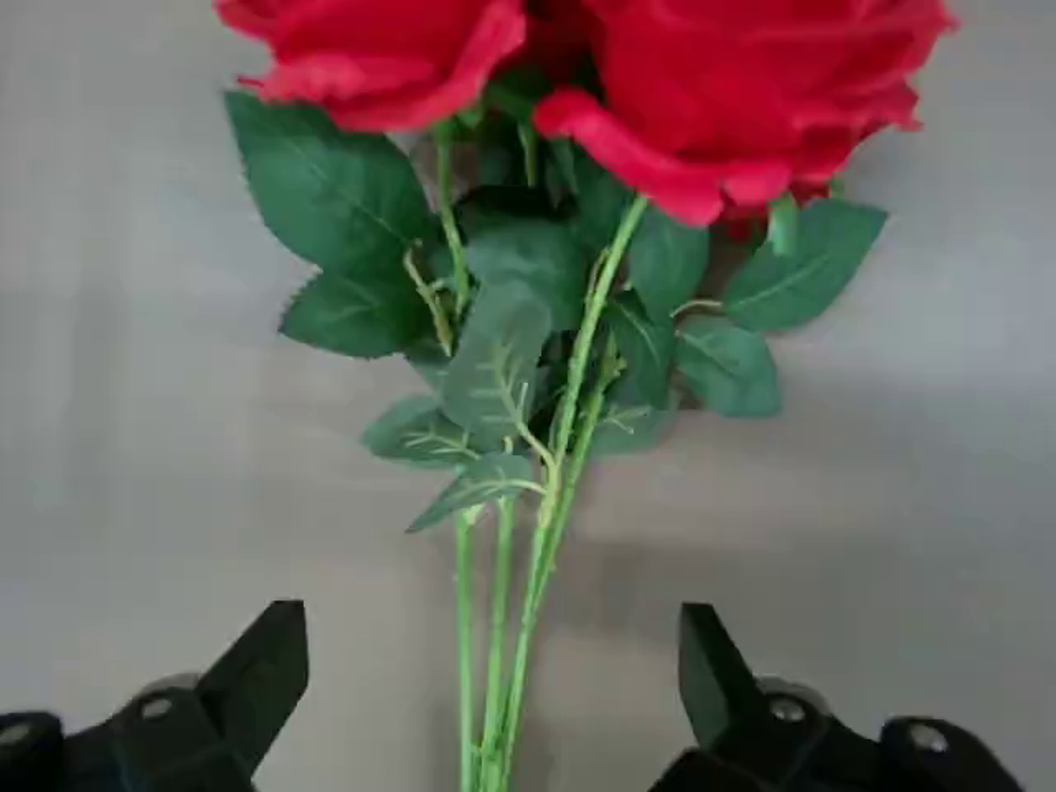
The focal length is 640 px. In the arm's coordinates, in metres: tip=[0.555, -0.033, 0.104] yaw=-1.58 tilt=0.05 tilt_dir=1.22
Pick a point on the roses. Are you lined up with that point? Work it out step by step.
Roses: at (576, 75)
Spot straight below the gripper: (527, 501)
Error right in the picture ≈ 0.020 m
Error up in the picture ≈ 0.129 m
Picture right, in the arm's axes = (cos(yaw), sin(yaw)) = (cos(-1.58), sin(-1.58)) = (-0.009, -1.000)
Picture up, in the arm's axes = (-sin(yaw), cos(yaw)) = (1.000, -0.009)
Move = error right × picture right + error up × picture up = 0.020 × (-0.009, -1.000) + 0.129 × (1.000, -0.009) = (0.129, -0.021) m
Goal = tip + move = (0.555, -0.033) + (0.129, -0.021) = (0.684, -0.054) m
Length of the move = √(0.129² + (-0.021)²) = 0.131 m
Lined up (within 0.02 m)? 0.131 ≥ 0.02, so no
